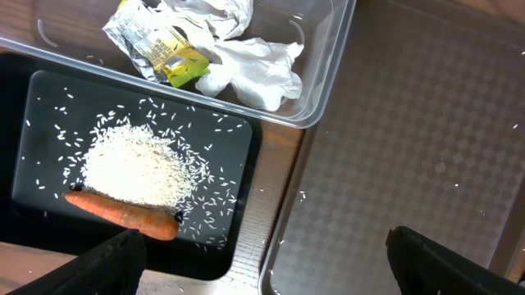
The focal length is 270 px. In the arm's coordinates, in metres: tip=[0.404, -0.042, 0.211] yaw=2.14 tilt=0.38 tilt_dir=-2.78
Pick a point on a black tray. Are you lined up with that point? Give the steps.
Black tray: at (52, 226)
Where the gripper would land: (248, 161)
Error right in the image ≈ -0.227 m
Error up in the image ≈ -0.077 m
Image right, in the arm's axes = (cos(yaw), sin(yaw)) = (cos(2.14), sin(2.14)) = (-0.539, 0.842)
Image up, in the arm's axes = (-sin(yaw), cos(yaw)) = (-0.842, -0.539)
Move = error right · image right + error up · image up = -0.227 · (-0.539, 0.842) + (-0.077) · (-0.842, -0.539) = (0.187, -0.150) m
New position = tip + move = (0.404, -0.042) + (0.187, -0.150) = (0.591, -0.192) m
Distance to move = √(0.187² + (-0.150)²) = 0.240 m
Lined up (within 0.02 m)? 0.240 ≥ 0.02, so no
